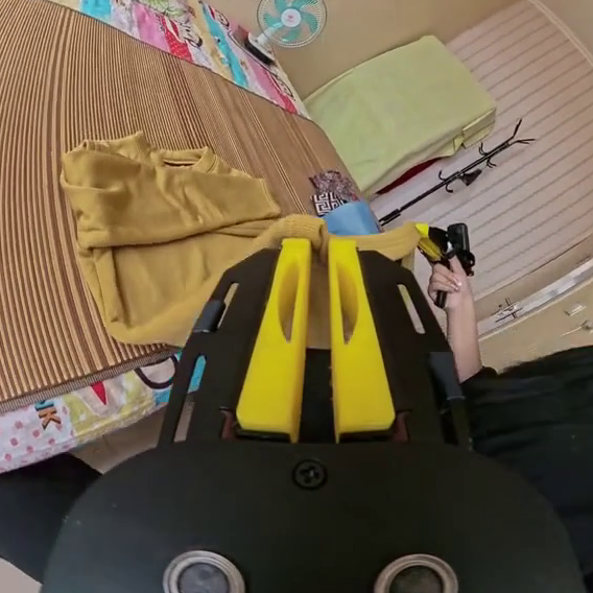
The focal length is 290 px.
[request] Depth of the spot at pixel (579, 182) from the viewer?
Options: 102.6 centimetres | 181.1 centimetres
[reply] 181.1 centimetres
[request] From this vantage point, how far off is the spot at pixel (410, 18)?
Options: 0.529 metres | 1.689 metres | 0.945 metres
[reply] 1.689 metres
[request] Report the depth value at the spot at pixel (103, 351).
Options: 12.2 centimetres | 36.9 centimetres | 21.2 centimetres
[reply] 36.9 centimetres
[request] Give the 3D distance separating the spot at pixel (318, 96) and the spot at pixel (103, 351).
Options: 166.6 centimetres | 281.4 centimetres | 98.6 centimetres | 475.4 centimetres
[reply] 281.4 centimetres
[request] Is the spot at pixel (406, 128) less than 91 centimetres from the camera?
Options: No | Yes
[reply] No
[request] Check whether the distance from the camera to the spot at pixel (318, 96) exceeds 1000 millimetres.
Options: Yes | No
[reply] Yes
